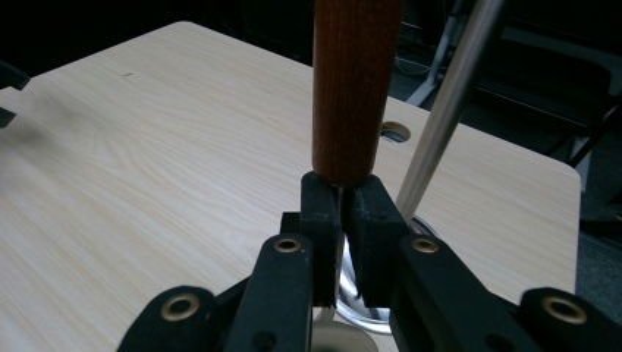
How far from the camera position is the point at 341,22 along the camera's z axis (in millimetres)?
66

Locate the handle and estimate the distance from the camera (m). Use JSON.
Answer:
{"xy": [355, 81], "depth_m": 0.073}

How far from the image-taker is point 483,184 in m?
0.412

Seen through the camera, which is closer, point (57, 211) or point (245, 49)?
point (57, 211)

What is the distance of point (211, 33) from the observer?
0.671 metres

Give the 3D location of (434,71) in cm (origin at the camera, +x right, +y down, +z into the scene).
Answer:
(65.4, -55.0, 167.0)

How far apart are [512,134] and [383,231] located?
169.6cm

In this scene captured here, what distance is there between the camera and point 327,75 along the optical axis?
0.245 ft

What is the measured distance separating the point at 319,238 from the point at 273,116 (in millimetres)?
429

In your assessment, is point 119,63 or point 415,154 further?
point 119,63

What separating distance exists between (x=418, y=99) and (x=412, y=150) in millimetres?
1273

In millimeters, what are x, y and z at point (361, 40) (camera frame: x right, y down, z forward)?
(11, -29, 67)

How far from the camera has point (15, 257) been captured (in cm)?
31.4

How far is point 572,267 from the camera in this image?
33.7 centimetres

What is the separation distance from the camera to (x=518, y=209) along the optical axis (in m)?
0.387

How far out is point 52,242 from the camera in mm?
327

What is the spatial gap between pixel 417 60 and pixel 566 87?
109.5 cm

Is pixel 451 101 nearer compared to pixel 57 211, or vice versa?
pixel 451 101
